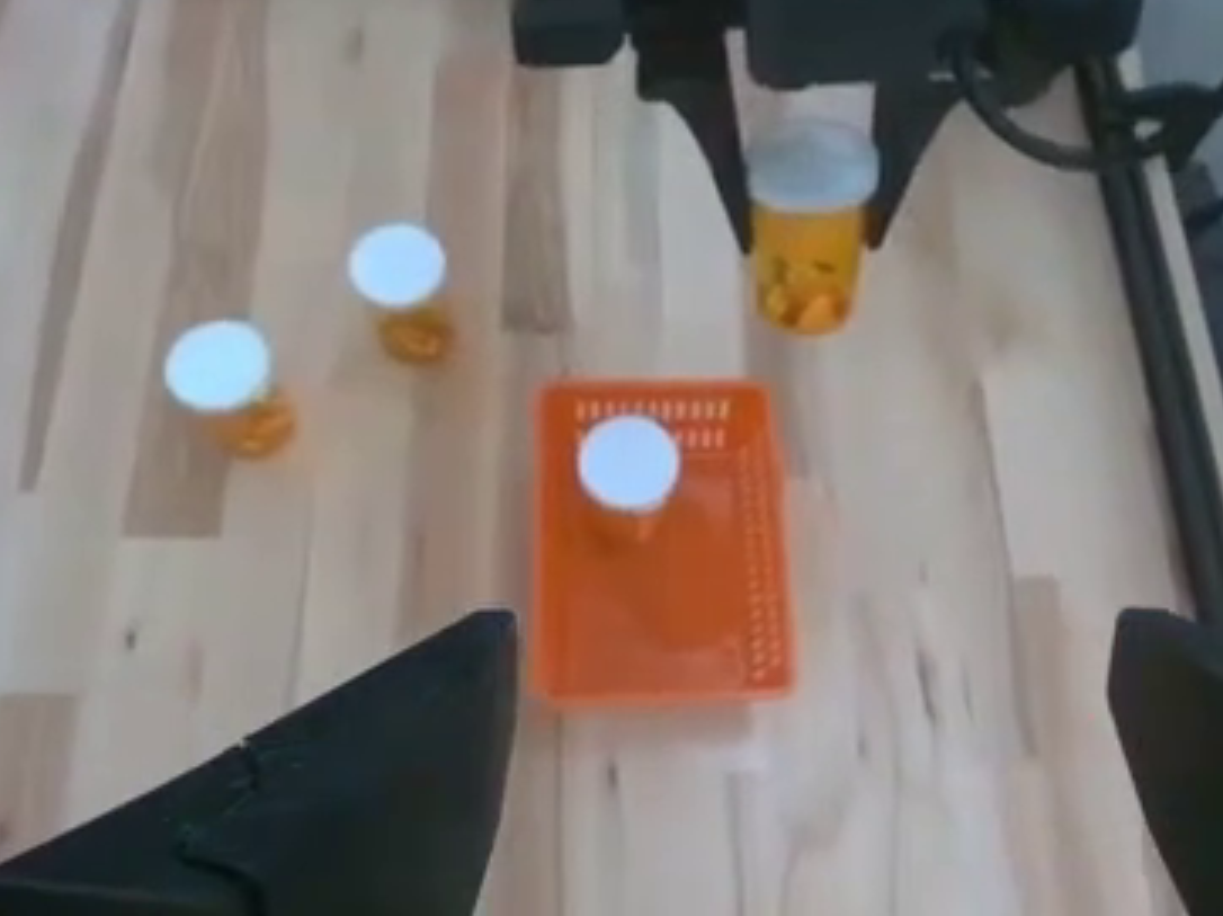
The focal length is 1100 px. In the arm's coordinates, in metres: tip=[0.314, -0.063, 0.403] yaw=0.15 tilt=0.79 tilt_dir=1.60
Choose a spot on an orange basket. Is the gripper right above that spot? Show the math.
Orange basket: at (660, 620)
Where the gripper would land: (627, 882)
Error right in the picture ≈ 0.011 m
Error up in the picture ≈ 0.120 m
Picture right, in the arm's axes = (cos(yaw), sin(yaw)) = (cos(0.15), sin(0.15)) = (0.989, 0.149)
Picture up, in the arm's axes = (-sin(yaw), cos(yaw)) = (-0.149, 0.989)
Move = error right × picture right + error up × picture up = 0.011 × (0.989, 0.149) + 0.120 × (-0.149, 0.989) = (-0.007, 0.120) m
Target = tip + move = (0.314, -0.063) + (-0.007, 0.120) = (0.307, 0.057) m
Distance to move = √((-0.007)² + 0.120²) = 0.120 m
Lined up (within 0.02 m)? 0.120 ≥ 0.02, so no
